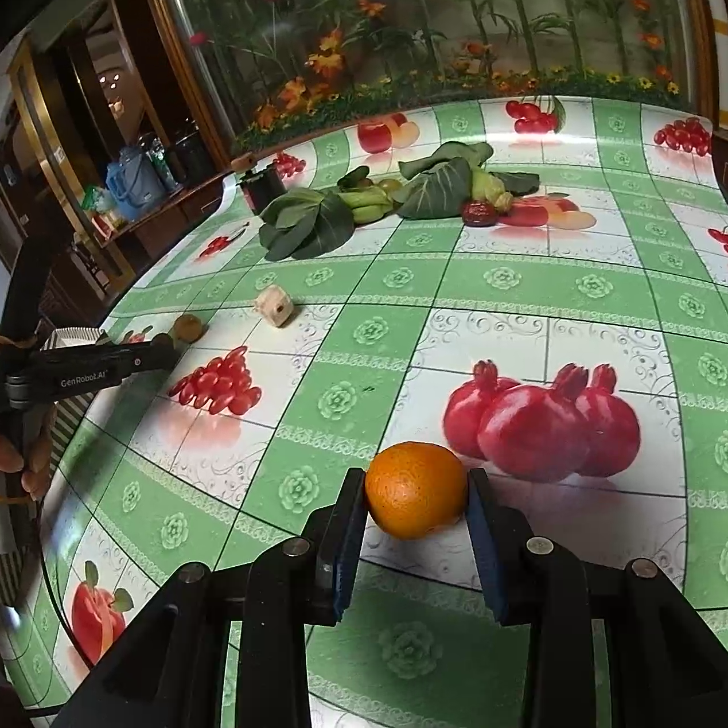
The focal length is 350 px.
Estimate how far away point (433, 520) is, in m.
0.105
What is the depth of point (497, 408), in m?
0.154
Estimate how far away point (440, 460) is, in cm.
11.0
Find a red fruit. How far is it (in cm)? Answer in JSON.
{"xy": [612, 418], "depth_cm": 13.7}
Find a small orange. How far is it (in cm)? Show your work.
Location: (414, 483)
Endpoints: (400, 442), (430, 531)
Span in the image = sqrt((430 - 400)**2 + (531 - 442)**2) = 94 px
Physical span ~ 3.0 cm
Distance from the camera = focal length * physical span / span in the image = 350 * 3.0 / 94 = 11.2 cm
